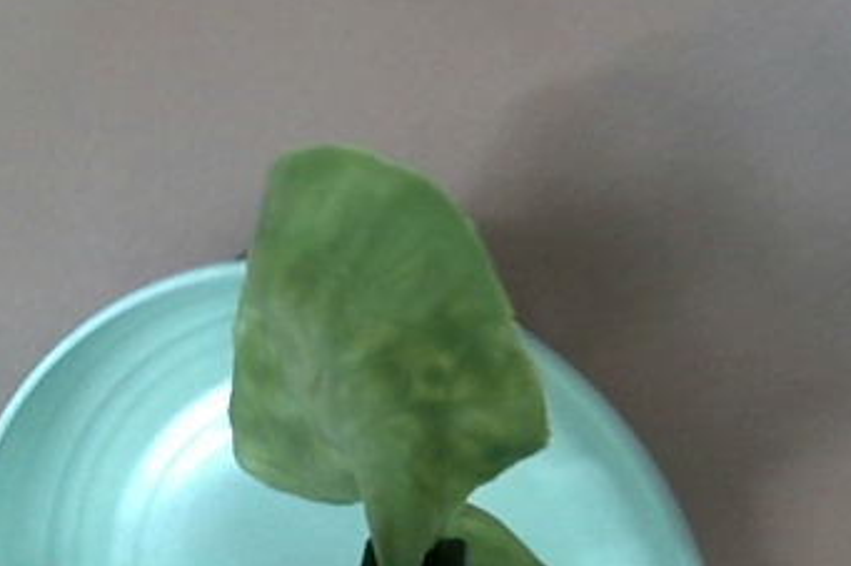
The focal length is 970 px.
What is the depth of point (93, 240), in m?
0.267
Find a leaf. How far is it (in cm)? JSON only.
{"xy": [380, 360], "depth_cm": 14.8}
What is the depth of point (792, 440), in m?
0.235
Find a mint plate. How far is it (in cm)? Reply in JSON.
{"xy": [103, 532], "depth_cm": 26.9}
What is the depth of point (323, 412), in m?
0.156
